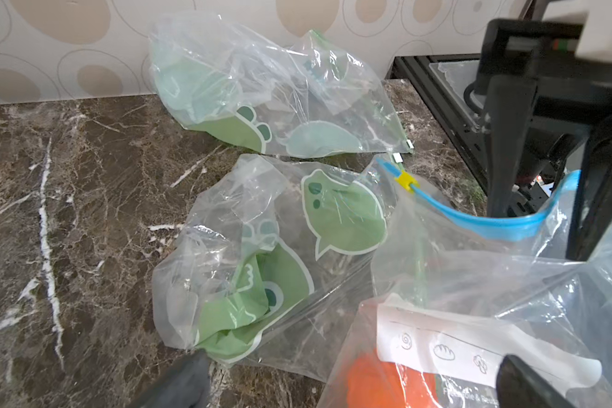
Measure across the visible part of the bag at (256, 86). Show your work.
Physical span: about 31.6 cm
Endpoints: (151, 67), (394, 111)
Apparent span = sqrt((394 - 151)^2 + (111 - 67)^2) = 247 px
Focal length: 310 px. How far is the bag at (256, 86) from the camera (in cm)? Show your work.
Depth = focal length * physical span / apparent span = 310 * 31.6 / 247 = 39.7 cm
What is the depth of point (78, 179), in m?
0.36
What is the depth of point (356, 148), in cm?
43.5
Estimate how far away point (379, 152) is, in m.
0.46
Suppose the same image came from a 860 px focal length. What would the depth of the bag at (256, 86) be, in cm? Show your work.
Depth = focal length * physical span / apparent span = 860 * 31.6 / 247 = 110.0 cm
